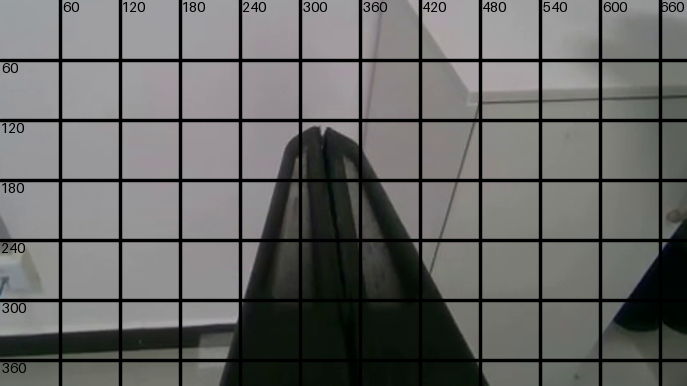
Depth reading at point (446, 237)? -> 482 mm
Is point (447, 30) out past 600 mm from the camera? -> no
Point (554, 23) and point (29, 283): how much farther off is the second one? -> 336 mm
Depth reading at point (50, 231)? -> 772 mm
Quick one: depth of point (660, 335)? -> 922 mm
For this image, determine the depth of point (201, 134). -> 699 mm
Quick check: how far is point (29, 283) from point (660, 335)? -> 1042 mm
